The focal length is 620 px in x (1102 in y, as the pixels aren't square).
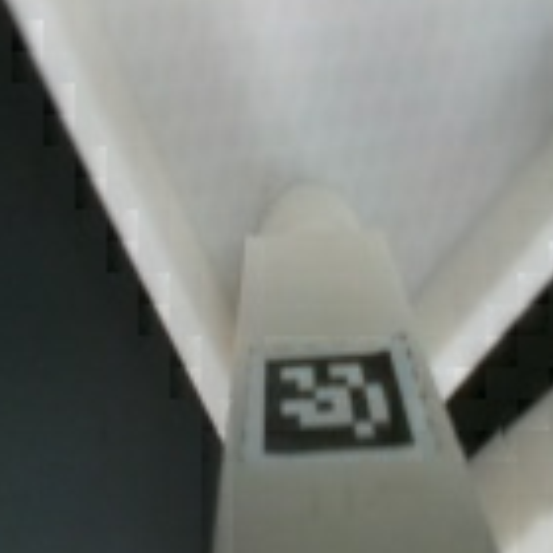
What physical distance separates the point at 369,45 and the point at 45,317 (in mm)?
97

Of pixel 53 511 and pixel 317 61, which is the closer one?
pixel 317 61

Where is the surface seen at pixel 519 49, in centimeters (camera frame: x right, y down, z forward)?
(6.3, -3.3, 16.2)

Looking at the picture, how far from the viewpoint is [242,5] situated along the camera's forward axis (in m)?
0.160

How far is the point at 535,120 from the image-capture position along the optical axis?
16.4 centimetres

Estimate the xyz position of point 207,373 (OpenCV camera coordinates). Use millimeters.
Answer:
(-16, 13, 149)

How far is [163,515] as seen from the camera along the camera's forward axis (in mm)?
183

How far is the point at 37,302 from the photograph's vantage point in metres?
0.173

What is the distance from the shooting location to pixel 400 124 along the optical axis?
0.165 m

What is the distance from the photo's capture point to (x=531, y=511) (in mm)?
156

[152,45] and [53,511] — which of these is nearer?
[152,45]

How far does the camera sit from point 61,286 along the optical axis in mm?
173

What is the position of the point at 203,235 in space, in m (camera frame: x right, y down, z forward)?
(-0.020, -0.006, 0.169)

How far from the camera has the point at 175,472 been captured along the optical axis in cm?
18.1

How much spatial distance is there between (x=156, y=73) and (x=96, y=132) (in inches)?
1.06

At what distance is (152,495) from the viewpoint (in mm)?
182

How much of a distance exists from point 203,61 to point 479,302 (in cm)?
8.0

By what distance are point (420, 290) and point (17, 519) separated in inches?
4.78

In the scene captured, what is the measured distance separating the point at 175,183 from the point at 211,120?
14 millimetres

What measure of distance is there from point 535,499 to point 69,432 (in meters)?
0.128
